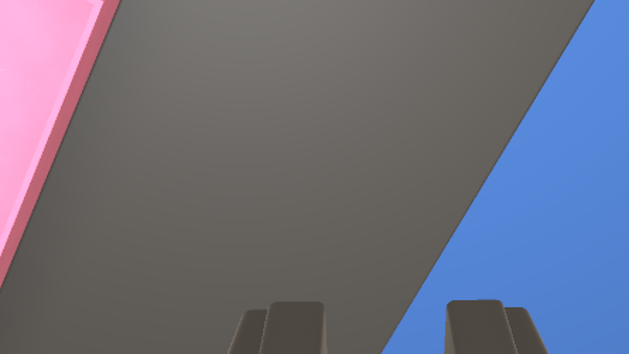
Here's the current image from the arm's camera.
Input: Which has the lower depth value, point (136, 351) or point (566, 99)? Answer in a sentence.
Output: That would be point (136, 351).
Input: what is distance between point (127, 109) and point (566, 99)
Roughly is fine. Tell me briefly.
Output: approx 1.07 m
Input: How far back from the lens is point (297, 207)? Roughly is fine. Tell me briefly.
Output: Somewhere near 0.43 m.
